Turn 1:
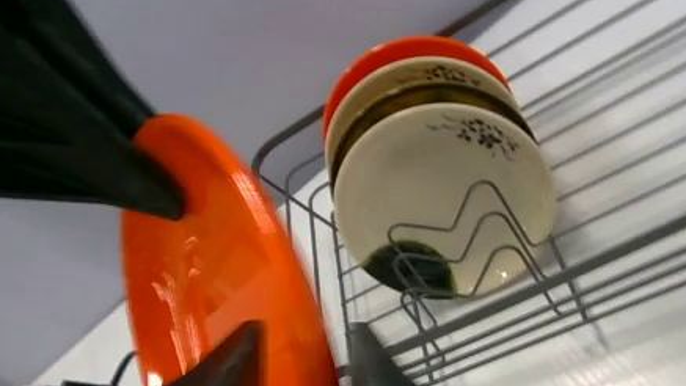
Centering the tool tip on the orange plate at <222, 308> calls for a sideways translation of 29 millimetres to the left.
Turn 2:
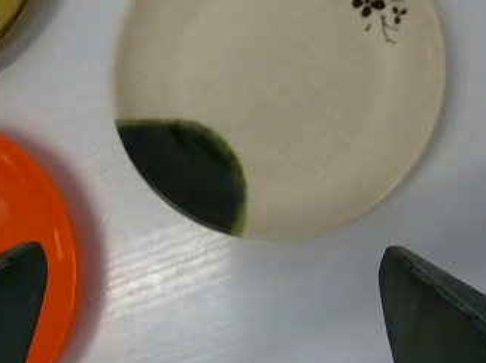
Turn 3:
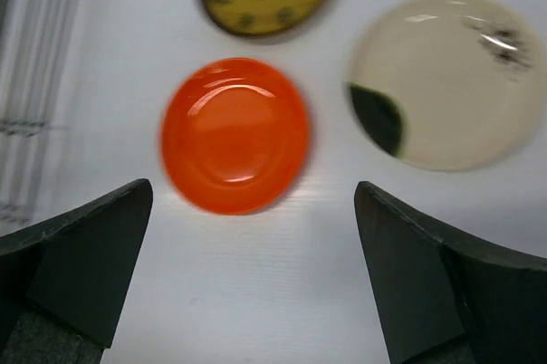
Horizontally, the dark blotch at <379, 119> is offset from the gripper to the right.
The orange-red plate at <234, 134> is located 203 millimetres from the end effector's fingertips.
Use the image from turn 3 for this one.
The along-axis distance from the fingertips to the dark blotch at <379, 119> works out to 132 millimetres.
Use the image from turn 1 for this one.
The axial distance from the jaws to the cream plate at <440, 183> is 238 millimetres.
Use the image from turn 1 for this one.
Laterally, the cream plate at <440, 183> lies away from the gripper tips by 83 millimetres to the right.
